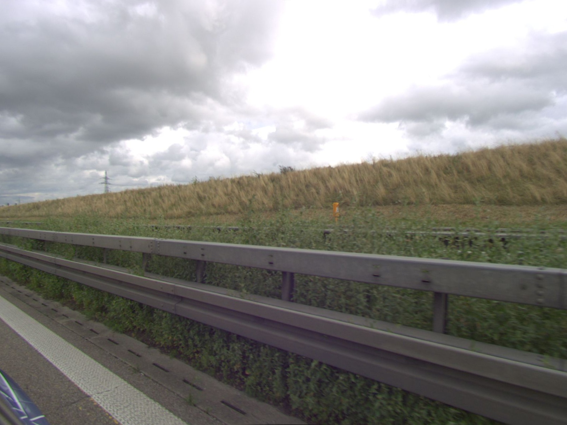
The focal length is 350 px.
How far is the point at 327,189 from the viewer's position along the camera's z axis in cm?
3034

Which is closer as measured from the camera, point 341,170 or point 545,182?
point 545,182

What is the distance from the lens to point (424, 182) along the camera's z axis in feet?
82.2

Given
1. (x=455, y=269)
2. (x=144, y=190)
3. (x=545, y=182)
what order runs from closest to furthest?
(x=455, y=269), (x=545, y=182), (x=144, y=190)

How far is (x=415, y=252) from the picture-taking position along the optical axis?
269cm

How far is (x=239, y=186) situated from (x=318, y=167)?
32.7 feet

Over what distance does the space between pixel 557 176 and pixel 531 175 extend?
134 cm

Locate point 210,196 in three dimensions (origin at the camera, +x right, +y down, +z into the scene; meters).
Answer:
(-8.75, -1.94, 42.58)

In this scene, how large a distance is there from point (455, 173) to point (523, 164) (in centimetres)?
397

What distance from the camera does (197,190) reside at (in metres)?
46.0

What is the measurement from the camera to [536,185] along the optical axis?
19.3 m

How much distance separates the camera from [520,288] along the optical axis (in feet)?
5.99

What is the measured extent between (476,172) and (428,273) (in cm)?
2447

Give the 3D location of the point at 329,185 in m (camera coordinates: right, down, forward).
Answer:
(4.01, -2.29, 30.48)

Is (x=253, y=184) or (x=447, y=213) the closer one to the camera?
(x=447, y=213)

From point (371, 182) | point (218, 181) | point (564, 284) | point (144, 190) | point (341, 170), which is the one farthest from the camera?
point (144, 190)

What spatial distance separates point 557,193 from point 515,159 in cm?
436

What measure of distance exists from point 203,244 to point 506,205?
759 inches

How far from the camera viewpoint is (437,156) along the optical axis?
27835mm

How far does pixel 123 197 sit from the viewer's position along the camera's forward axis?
200 ft

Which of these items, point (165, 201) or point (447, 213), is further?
point (165, 201)

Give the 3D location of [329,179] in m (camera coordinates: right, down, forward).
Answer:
(4.09, -2.90, 31.48)

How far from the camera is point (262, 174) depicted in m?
41.2
